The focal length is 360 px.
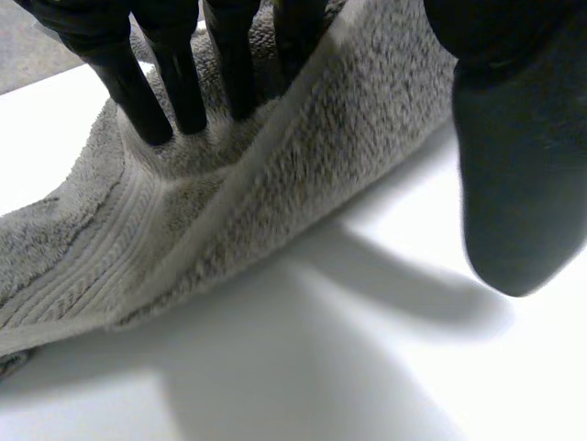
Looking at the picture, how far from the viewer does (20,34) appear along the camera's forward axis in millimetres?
557

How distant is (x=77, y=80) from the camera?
554 millimetres

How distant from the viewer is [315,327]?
0.715 feet

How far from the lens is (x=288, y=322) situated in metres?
0.222
